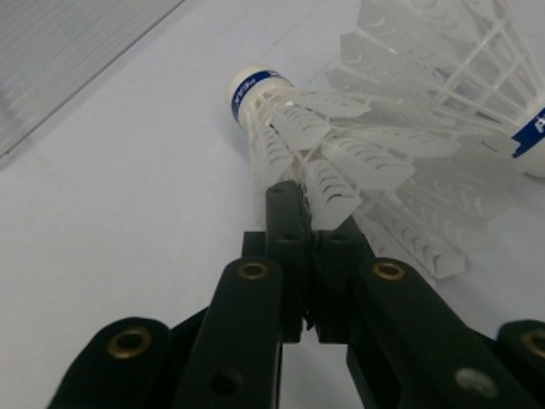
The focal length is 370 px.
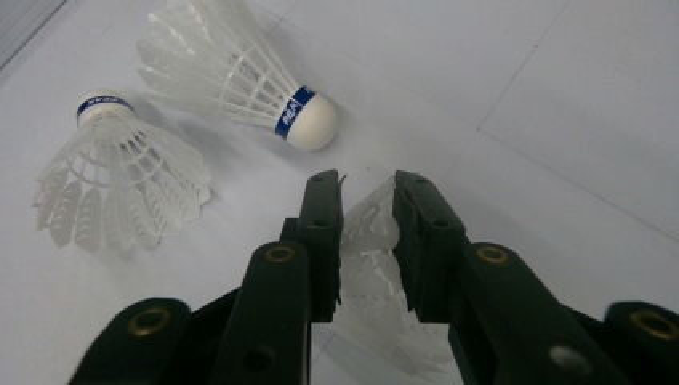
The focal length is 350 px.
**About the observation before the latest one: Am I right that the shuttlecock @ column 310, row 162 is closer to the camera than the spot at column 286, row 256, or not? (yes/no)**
no

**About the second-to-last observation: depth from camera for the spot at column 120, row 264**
0.151 metres

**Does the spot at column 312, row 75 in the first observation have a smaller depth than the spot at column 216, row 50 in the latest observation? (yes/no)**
no

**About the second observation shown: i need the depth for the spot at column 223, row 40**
0.134 metres

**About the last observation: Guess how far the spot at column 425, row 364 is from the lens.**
0.123 metres

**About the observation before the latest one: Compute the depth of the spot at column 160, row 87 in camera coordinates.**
0.185 metres

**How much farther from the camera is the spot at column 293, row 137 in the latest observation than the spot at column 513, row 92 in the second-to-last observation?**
0.044 metres

